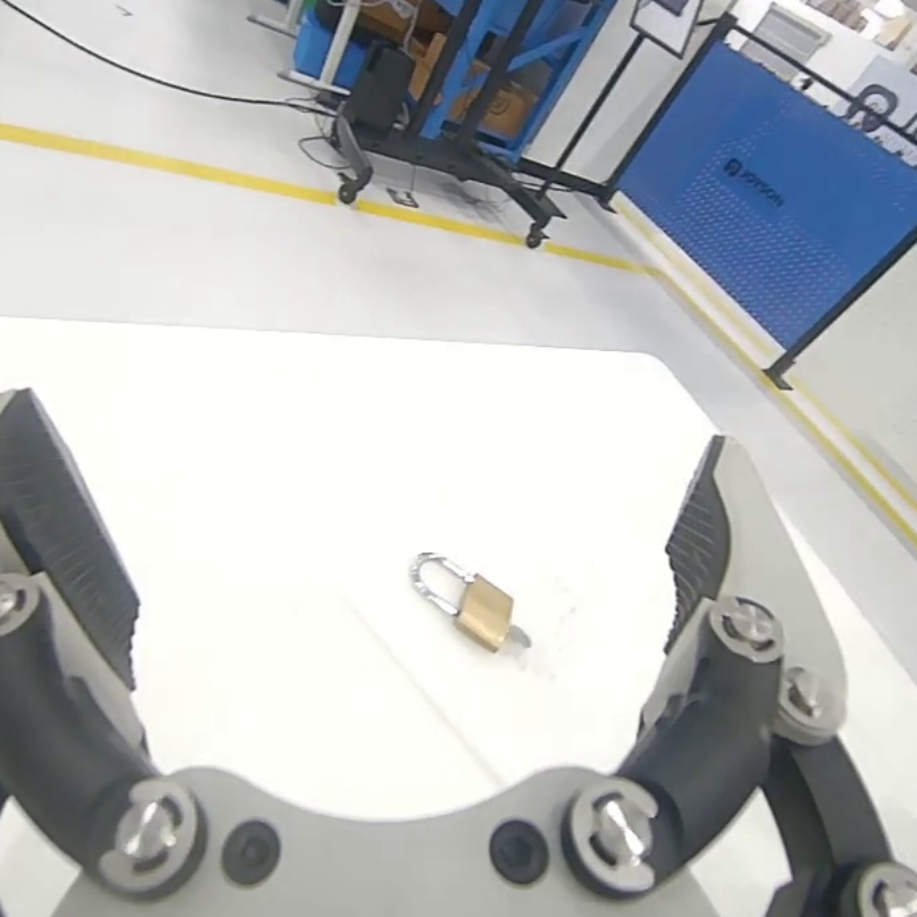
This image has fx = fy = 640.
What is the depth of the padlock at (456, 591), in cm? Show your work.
Actual size: about 9.8 cm
Opposite edges: (414, 559), (528, 645)
Size in the image = sqrt((528 - 414)^2 + (645 - 559)^2) = 143 px
Distance from the camera = focal length * actual size / size in the image = 640 * 9.8 / 143 = 43.9 cm
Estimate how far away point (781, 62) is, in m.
3.130
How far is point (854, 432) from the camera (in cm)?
282.3
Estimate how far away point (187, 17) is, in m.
2.970
